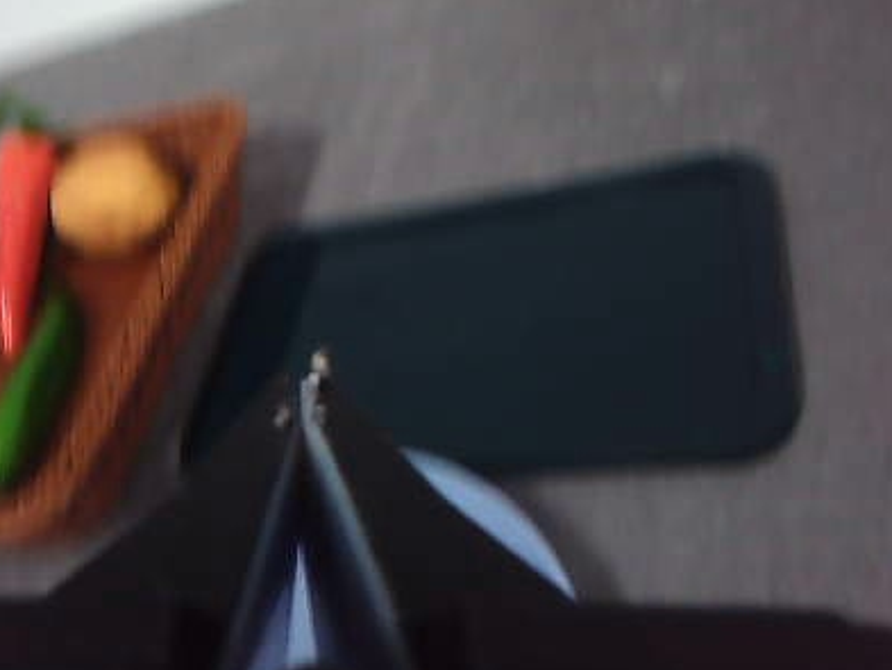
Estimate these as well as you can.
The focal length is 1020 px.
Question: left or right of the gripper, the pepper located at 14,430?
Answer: Left.

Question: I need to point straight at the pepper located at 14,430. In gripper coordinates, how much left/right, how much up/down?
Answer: Left by 0.140 metres, down by 0.212 metres.

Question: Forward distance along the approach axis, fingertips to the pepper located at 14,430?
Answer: Approximately 0.314 metres.

